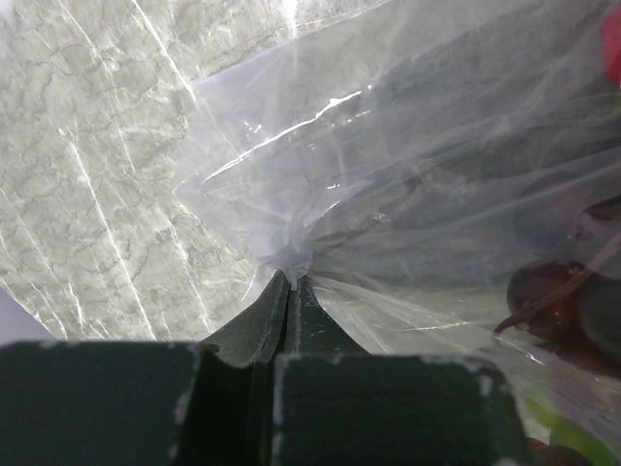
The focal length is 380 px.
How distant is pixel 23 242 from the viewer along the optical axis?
190 mm

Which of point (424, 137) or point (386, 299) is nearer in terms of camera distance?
point (424, 137)

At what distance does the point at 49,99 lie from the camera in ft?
0.43

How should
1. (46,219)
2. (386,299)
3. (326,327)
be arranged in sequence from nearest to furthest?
(326,327) → (386,299) → (46,219)

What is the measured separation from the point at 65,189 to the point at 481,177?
6.29 inches

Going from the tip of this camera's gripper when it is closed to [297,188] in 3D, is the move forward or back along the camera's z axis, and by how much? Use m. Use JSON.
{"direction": "back", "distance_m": 0.024}

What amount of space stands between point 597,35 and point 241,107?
8.9 centimetres

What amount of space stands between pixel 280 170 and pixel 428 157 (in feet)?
0.15

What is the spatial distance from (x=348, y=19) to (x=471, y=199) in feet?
0.20

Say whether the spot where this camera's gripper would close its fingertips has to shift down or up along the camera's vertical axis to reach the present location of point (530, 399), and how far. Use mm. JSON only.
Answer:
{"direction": "down", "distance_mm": 44}

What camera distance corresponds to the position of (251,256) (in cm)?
15.1

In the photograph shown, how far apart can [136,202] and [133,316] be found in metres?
0.08

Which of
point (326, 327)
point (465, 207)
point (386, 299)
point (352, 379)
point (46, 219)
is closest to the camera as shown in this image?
point (352, 379)

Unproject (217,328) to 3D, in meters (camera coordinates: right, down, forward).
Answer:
(-0.045, 0.046, 0.188)

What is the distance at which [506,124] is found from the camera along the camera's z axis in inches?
3.79

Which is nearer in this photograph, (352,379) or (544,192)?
(352,379)

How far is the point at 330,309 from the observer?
153 mm

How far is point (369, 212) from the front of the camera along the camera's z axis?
0.402 feet

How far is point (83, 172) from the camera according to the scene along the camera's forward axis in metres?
0.15

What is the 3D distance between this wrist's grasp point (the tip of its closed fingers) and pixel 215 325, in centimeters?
6.1

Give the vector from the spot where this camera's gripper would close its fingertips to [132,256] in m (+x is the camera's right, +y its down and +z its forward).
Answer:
(-0.075, -0.008, 0.023)

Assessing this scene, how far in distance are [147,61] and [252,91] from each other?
3.4 cm

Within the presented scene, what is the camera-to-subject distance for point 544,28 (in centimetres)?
8.4

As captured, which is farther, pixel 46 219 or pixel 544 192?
pixel 46 219

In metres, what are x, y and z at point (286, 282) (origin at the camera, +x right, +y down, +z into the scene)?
(-0.008, 0.016, 0.132)

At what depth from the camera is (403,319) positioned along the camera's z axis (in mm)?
147

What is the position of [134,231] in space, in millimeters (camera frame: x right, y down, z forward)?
(-75, -2, 162)
